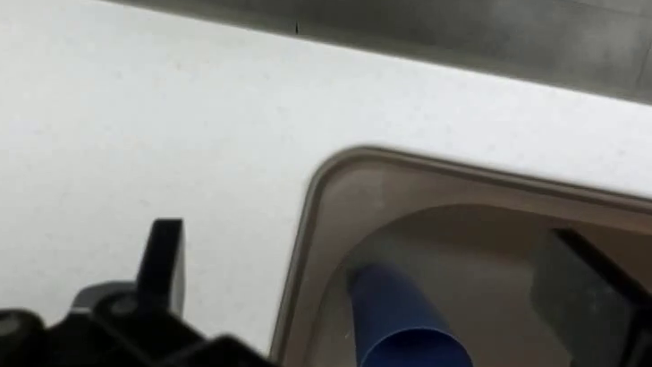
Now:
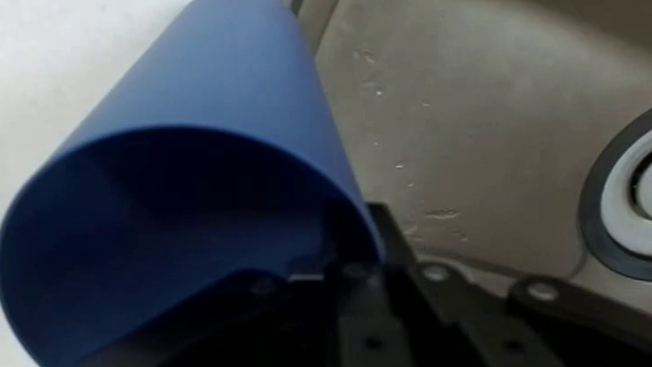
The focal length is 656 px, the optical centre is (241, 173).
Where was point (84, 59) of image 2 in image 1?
out of view
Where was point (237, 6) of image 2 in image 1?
hidden
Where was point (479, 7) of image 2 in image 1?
[447, 256]
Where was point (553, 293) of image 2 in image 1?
on the gripper
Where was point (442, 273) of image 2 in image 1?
on the gripper
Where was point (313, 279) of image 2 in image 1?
on the gripper
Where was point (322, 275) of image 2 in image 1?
on the gripper
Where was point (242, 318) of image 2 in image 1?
on the gripper
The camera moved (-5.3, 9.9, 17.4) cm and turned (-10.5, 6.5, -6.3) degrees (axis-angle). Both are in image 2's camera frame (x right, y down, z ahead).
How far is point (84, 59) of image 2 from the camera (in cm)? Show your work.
Same point in image 1: out of view, so can't triangulate
Depth by eye ≈ 29.8 cm
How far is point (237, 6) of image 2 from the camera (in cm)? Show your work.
Same point in image 1: hidden, so can't triangulate
Depth by eye ≈ 24.7 cm
